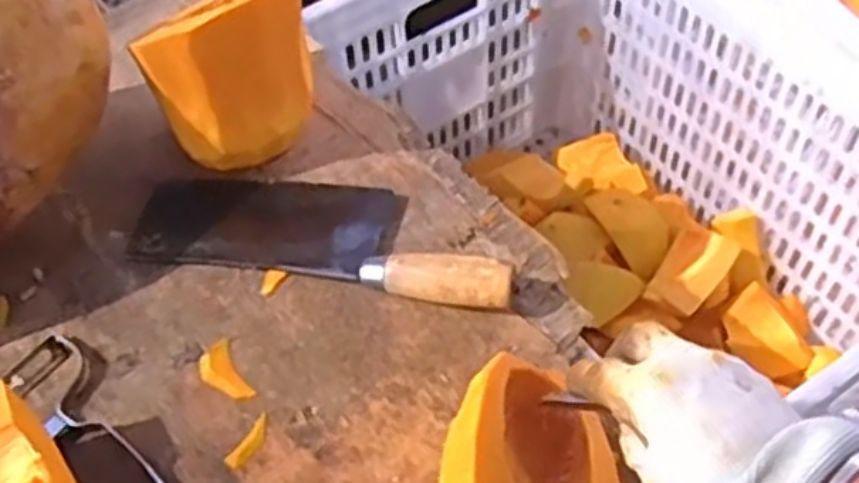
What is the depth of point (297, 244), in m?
0.60
